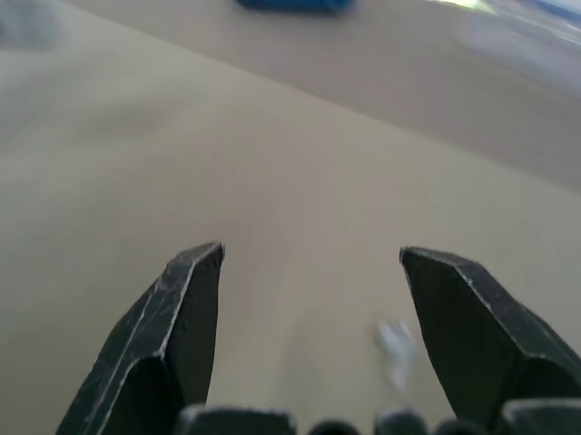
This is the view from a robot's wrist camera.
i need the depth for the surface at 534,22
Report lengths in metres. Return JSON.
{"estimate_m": 0.364}
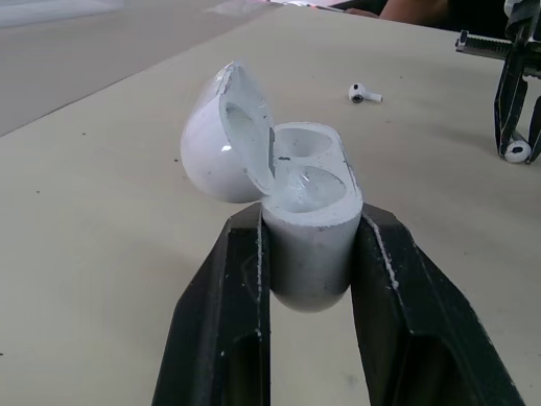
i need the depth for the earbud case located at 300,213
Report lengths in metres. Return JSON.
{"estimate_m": 0.076}
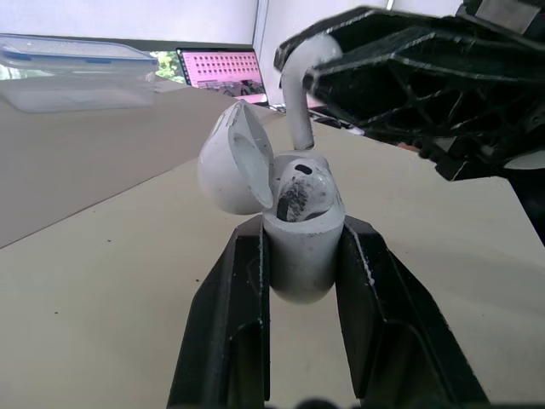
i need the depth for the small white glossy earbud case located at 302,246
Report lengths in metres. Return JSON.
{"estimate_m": 0.074}
